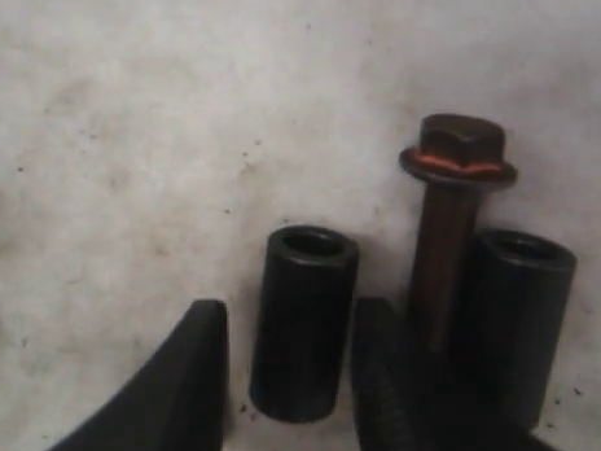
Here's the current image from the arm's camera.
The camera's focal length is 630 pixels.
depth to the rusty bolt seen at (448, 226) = 115mm.
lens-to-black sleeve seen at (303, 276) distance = 115mm.
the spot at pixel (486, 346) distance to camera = 118mm.
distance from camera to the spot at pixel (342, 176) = 125mm.
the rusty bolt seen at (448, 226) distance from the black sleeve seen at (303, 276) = 28mm.
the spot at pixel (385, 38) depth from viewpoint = 116mm.
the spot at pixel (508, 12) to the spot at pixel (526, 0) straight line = 4mm.
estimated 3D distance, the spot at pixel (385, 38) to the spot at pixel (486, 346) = 59mm.
